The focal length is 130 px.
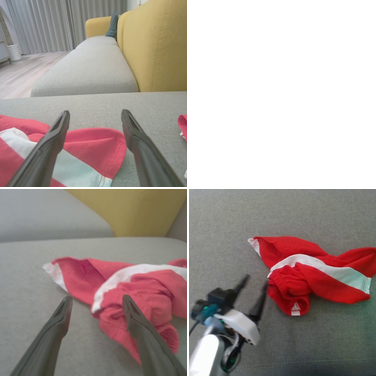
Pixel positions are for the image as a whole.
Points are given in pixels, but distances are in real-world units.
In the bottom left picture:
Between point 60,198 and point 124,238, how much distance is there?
565 millimetres

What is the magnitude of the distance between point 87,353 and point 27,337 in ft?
0.257

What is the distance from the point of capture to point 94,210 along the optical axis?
852 millimetres

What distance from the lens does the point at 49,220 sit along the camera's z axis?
0.523 meters

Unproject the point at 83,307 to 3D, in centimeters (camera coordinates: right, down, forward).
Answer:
(-1.5, 4.0, 20.1)

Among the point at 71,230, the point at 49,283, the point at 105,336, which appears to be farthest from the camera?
the point at 71,230

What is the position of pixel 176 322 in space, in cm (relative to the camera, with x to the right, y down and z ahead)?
(14.6, 7.0, 21.4)

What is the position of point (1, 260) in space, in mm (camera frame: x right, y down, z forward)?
(-188, -46, 260)

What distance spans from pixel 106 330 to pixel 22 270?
198mm

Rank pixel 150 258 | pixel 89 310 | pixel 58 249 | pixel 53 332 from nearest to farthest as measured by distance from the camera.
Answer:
1. pixel 53 332
2. pixel 89 310
3. pixel 58 249
4. pixel 150 258

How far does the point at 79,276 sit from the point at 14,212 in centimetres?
49.5

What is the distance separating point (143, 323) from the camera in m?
0.074

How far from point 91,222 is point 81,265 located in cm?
46.9

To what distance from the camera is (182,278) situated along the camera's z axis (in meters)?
0.168

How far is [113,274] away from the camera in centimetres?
20.2

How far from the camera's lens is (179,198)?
0.597 m

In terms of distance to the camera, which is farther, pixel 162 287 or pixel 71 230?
pixel 71 230

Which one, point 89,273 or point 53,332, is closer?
point 53,332

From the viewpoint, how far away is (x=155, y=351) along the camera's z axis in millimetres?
59

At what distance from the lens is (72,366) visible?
5.65 inches

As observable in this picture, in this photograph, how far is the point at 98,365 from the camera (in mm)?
149

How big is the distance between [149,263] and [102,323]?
0.258 m

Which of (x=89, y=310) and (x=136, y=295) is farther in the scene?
(x=89, y=310)
